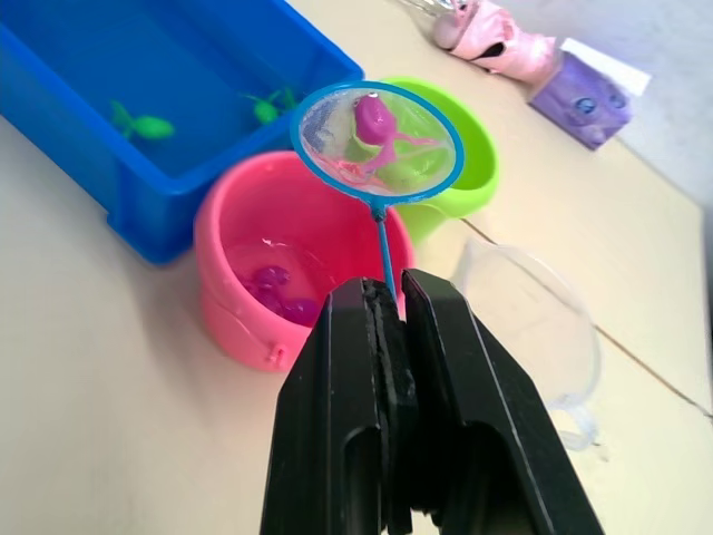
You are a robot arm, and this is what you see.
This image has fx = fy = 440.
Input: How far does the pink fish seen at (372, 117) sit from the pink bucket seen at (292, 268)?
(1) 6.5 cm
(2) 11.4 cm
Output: (2)
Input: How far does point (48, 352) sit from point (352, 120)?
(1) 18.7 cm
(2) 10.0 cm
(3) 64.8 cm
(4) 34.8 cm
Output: (1)
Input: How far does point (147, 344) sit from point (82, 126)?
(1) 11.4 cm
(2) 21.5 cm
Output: (1)
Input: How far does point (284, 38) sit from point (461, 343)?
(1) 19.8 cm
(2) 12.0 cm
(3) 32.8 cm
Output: (3)
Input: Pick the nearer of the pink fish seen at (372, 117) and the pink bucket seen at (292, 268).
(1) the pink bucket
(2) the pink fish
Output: (2)
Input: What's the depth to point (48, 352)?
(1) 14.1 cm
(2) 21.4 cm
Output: (2)
